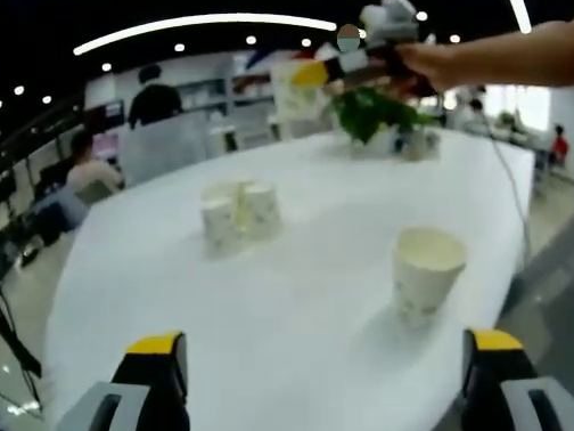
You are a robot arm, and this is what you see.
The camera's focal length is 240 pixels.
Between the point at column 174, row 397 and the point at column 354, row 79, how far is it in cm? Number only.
34.5
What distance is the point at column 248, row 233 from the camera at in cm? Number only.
39.7
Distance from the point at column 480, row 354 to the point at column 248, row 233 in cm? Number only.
36.6
